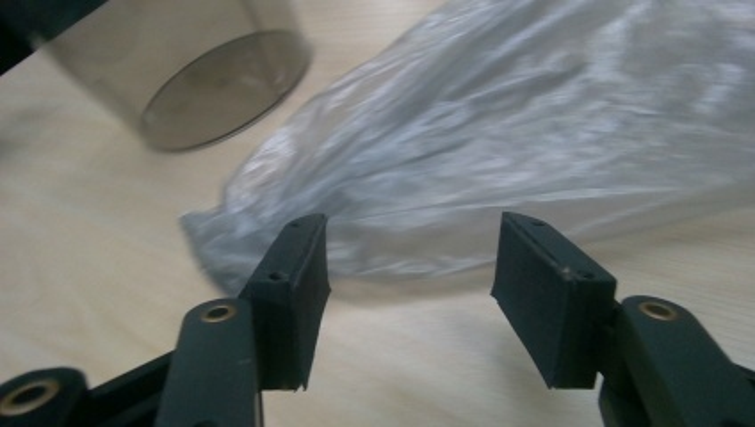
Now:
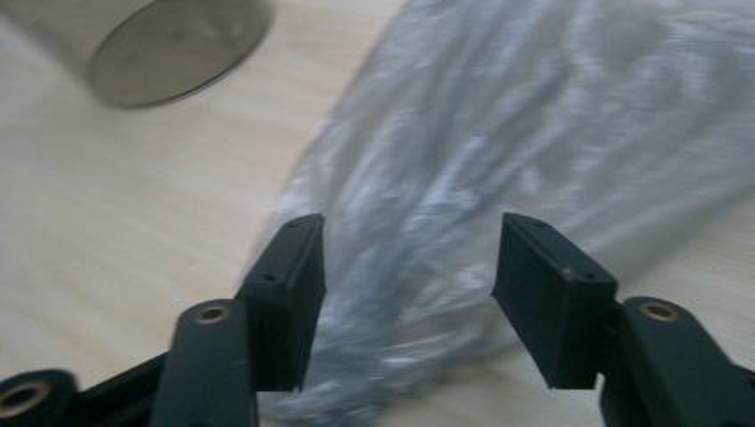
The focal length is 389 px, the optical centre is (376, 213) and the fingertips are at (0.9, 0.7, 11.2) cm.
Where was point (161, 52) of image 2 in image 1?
[206, 97]
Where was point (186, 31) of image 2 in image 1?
[231, 76]
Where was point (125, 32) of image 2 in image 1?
[176, 84]
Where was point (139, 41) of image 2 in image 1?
[188, 91]
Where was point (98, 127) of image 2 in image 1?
[148, 172]
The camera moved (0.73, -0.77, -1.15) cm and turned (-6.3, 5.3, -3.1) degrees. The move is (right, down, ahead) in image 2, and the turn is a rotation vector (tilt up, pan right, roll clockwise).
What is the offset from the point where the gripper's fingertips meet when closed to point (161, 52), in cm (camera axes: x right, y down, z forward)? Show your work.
In image 1: (206, 97)
Lens distortion: small
Corrected for the turn = (206, 97) rotated by (6.3, -5.3, 3.1) degrees = (161, 31)
Shift in y = 31 − 52 = -21 px
Pixels from centre = 31 − 213 = -182 px
Depth = (focal length × move down − pixels from centre × move ahead) / shift = (389 × (-0.77) − (-182) × (-1.15)) / (-21) = (-299.53 − 209.3) / (-21) = -508.83 / (-21) = 24.2 cm
Right of the camera ≈ -13.6 cm
Down from the camera ≈ -10.2 cm
Offset = (right, down, depth) − fingertips = (-13.6, -10.2, 24.2) − (0.9, 0.7, 11.2) = (-14.5, -10.9, 13.0) cm
Would the fingertips close on that exact spot? no
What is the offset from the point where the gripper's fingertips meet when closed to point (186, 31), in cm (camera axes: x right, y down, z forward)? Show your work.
In image 1: (231, 76)
Lens distortion: small
Corrected for the turn = (231, 76) rotated by (6.3, -5.3, 3.1) degrees = (190, 9)
Shift in y = 9 − 31 = -22 px
Pixels from centre = 9 − 213 = -204 px
Depth = (focal length × move down − pixels from centre × move ahead) / shift = (389 × (-0.77) − (-204) × (-1.15)) / (-22) = (-299.53 − 234.6) / (-22) = -534.13 / (-22) = 24.3 cm
Right of the camera ≈ -12.0 cm
Down from the camera ≈ -11.6 cm
Offset = (right, down, depth) − fingertips = (-12.0, -11.6, 24.3) − (0.9, 0.7, 11.2) = (-12.9, -12.3, 13.1) cm
Would the fingertips close on that exact spot? no
